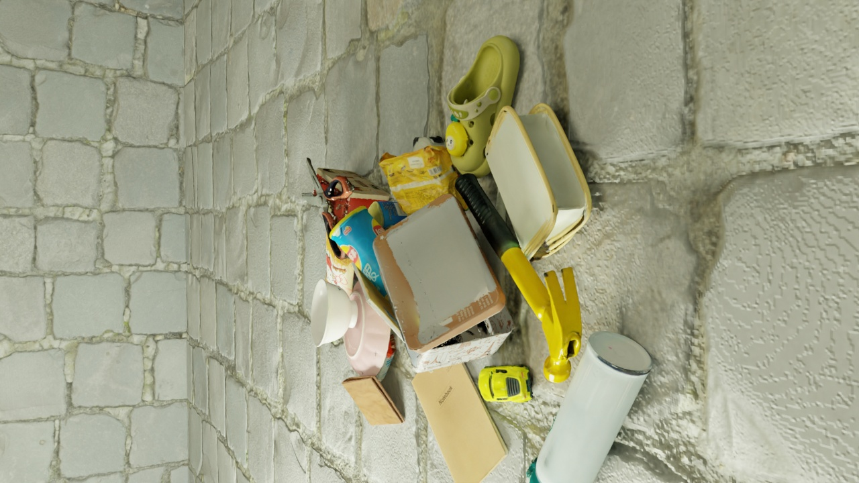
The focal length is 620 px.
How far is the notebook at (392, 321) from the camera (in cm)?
93.2
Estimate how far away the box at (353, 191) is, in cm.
113.8
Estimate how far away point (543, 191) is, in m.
0.722
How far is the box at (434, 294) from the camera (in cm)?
79.0
